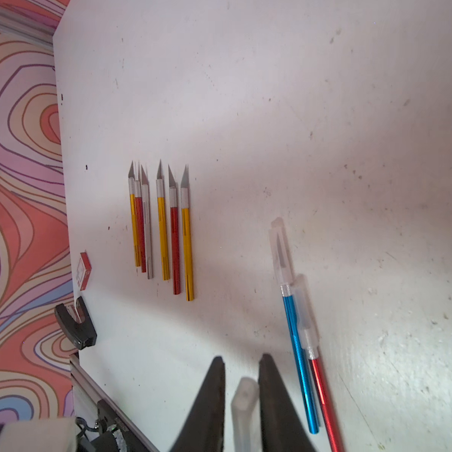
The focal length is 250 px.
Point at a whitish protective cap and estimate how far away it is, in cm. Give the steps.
Pixel: (283, 269)
Opposite edges: (274, 221), (285, 284)
Size in pixels = √((285 - 274)² + (284 - 221)²) = 64 px
True size ≈ 4.7 cm
Distance from the camera = focal length · true size / size in pixels = 250 · 4.7 / 64 = 18.4 cm
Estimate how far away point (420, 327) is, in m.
0.143
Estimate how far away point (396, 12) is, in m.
0.141
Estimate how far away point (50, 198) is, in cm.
61.3
